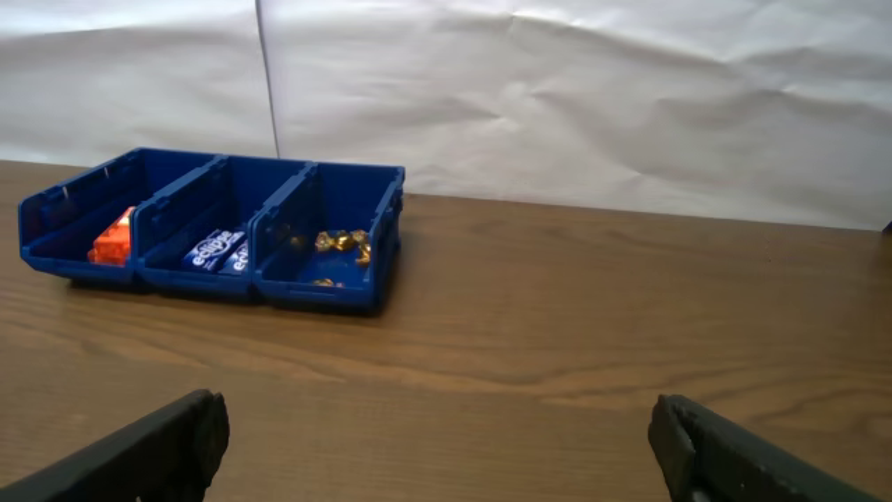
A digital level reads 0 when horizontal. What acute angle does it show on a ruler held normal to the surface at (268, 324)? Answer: ~90°.
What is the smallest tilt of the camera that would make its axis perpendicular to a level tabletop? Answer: ~60°.
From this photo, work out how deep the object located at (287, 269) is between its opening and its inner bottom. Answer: ~3 inches.
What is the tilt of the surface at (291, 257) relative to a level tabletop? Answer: ~87°.
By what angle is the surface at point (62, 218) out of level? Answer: ~87°.
